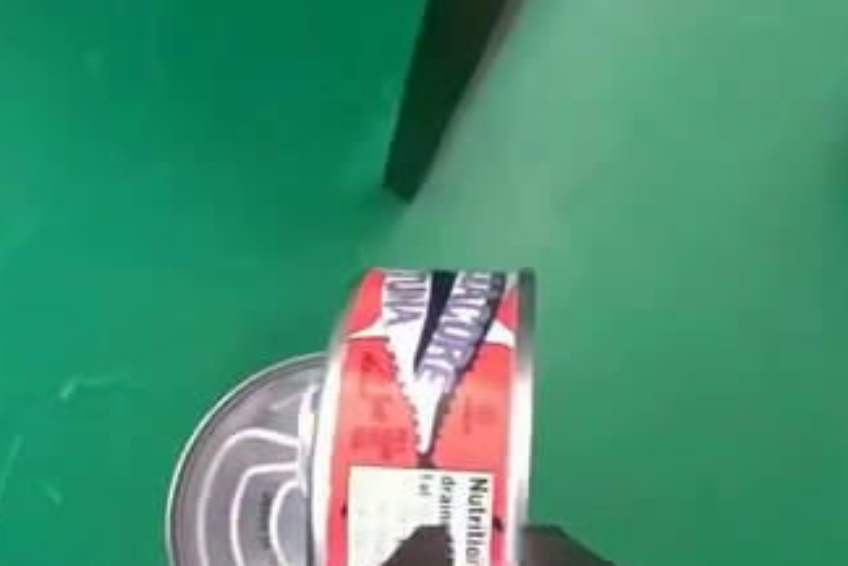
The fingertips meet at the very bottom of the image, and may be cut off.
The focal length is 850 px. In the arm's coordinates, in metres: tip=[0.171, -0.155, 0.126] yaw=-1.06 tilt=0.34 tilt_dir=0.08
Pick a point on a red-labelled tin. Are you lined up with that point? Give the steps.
Red-labelled tin: at (443, 459)
Spot straight below the gripper: (464, 536)
Offset right in the image ≈ -0.003 m
Offset up in the image ≈ 0.011 m
Image right, in the arm's axes = (cos(yaw), sin(yaw)) = (cos(-1.06), sin(-1.06)) = (0.489, -0.872)
Image up, in the arm's axes = (-sin(yaw), cos(yaw)) = (0.872, 0.489)
Move = offset right · image right + offset up · image up = -0.003 · (0.489, -0.872) + 0.011 · (0.872, 0.489) = (0.008, 0.008) m
New position = tip + move = (0.171, -0.155) + (0.008, 0.008) = (0.179, -0.147) m
Length of the move = √(0.008² + 0.008²) = 0.011 m
Lined up (within 0.02 m)? 0.011 < 0.02, so yes
